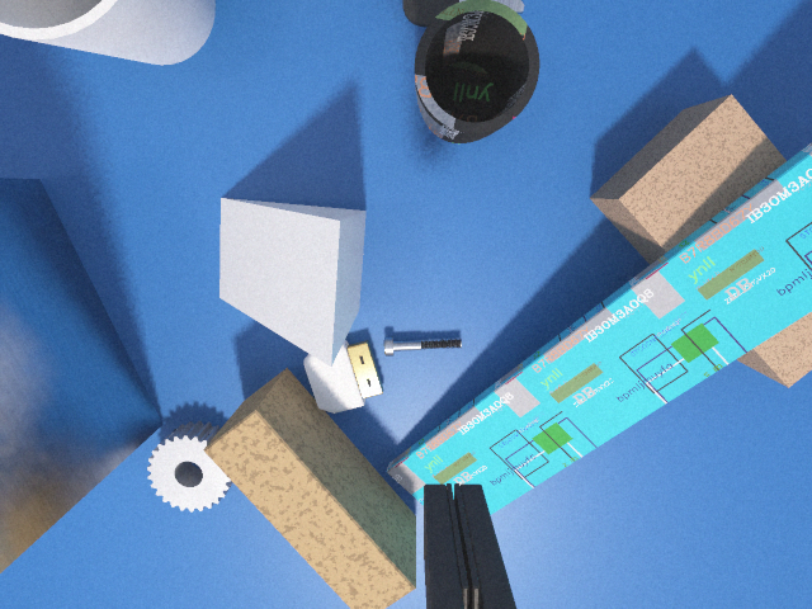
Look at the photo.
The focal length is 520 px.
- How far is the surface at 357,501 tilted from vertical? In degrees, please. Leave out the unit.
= 0
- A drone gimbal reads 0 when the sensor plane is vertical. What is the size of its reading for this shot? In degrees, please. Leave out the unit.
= 78
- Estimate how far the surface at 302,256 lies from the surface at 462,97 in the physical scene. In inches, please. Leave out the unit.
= 4.1
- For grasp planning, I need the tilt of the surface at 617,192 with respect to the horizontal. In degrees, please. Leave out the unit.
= 89
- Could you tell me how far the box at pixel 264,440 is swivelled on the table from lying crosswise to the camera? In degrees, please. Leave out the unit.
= 52
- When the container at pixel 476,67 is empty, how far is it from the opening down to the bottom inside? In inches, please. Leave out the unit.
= 2.3
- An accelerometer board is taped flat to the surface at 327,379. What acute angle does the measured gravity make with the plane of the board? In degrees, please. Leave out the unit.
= 89
